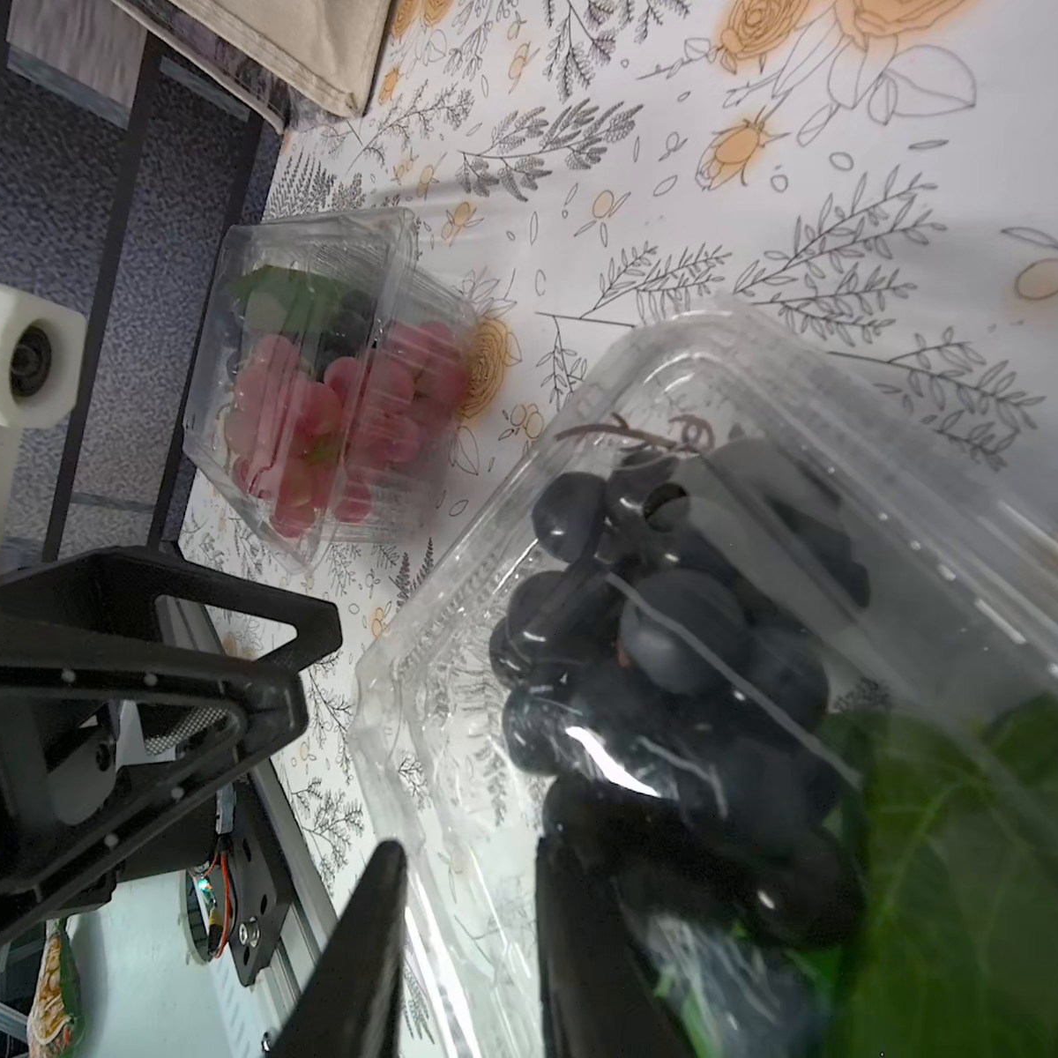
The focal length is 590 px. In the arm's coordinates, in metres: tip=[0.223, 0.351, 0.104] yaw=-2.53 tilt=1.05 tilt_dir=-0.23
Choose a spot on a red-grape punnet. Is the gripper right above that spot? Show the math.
Red-grape punnet: pixel (332, 384)
Spot straight below the gripper: (465, 871)
Offset right in the image ≈ -0.109 m
Offset up in the image ≈ 0.130 m
Image right, in the arm's axes = (cos(yaw), sin(yaw)) = (cos(-2.53), sin(-2.53)) = (-0.819, -0.574)
Image up, in the arm's axes = (-sin(yaw), cos(yaw)) = (0.574, -0.819)
Move = offset right * image right + offset up * image up = -0.109 * (-0.819, -0.574) + 0.130 * (0.574, -0.819) = (0.164, -0.044) m
Goal = tip + move = (0.223, 0.351) + (0.164, -0.044) = (0.387, 0.307) m
Length of the move = sqrt(0.164^2 + (-0.044)^2) = 0.170 m
Lined up (within 0.02 m)? 0.170 >= 0.02, so no
